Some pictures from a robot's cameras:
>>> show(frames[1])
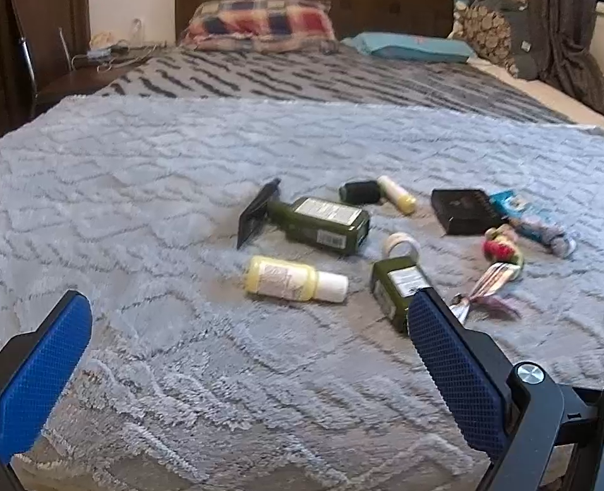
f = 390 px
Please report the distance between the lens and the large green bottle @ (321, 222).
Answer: 0.362 metres
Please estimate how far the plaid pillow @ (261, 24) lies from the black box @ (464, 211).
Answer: 1.339 metres
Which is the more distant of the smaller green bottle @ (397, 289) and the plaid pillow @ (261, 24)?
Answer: the plaid pillow
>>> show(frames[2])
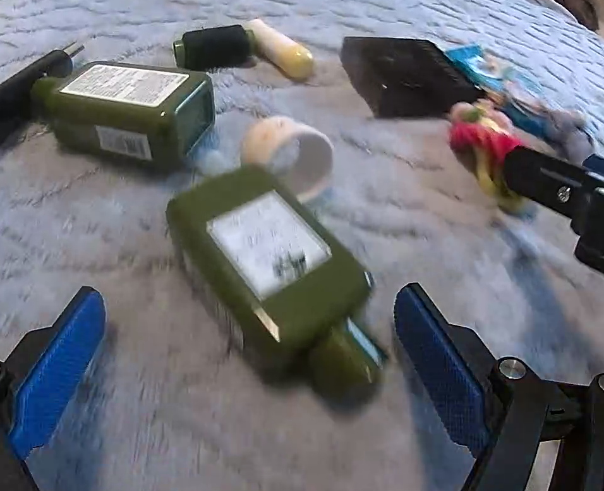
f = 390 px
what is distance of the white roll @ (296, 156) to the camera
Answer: 0.147 metres
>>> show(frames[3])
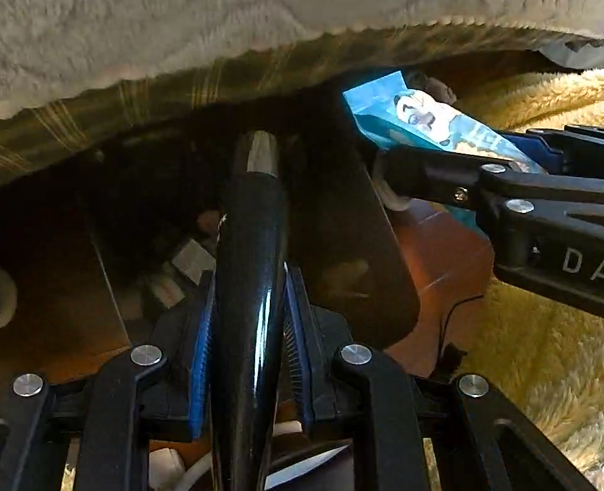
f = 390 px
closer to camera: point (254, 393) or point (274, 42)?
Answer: point (254, 393)
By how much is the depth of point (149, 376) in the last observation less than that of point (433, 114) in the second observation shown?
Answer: 0.142 metres
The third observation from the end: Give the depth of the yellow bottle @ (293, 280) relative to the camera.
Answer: 0.298 metres
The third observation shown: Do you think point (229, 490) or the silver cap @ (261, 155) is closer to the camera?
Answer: point (229, 490)
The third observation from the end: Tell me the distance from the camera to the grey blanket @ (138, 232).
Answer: 0.358 metres
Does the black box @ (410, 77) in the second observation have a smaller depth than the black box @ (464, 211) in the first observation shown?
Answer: yes
